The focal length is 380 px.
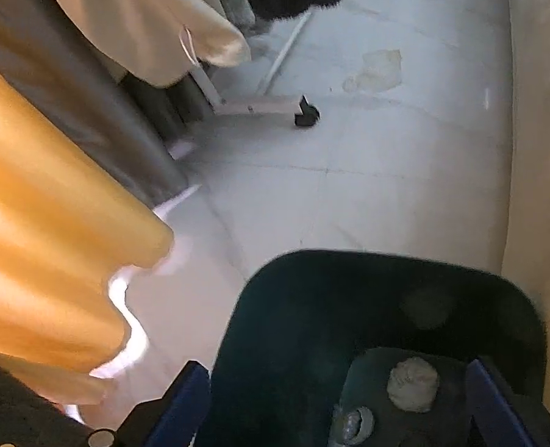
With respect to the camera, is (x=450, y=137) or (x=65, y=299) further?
(x=450, y=137)

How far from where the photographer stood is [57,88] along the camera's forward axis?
1.559ft

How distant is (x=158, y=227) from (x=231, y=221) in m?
0.137

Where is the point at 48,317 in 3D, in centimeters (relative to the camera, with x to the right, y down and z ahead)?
(-36.0, 13.3, 49.5)

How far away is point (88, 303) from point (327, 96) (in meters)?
0.611

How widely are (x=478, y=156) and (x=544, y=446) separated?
0.604m

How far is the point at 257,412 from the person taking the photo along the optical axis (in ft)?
1.004

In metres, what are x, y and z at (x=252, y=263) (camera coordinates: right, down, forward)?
(-0.038, 0.066, 0.626)

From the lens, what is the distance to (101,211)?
21.74 inches

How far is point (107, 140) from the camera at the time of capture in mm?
594

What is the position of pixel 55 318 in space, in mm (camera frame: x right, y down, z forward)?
(-353, 137, 506)

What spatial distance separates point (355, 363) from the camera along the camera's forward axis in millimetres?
462

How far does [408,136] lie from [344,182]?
146 mm

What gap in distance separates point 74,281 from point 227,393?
0.441 metres

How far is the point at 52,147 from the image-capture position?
0.453 m

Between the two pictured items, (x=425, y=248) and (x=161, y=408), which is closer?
(x=161, y=408)

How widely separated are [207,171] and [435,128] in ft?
1.502

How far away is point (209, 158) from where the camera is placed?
0.788 m

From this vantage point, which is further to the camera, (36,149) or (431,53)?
(431,53)

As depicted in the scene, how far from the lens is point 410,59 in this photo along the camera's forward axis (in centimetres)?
73.1

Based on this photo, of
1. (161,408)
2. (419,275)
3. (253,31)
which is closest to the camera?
(161,408)

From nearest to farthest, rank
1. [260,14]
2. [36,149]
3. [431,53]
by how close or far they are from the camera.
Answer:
[36,149], [260,14], [431,53]

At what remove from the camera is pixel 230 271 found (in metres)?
0.635
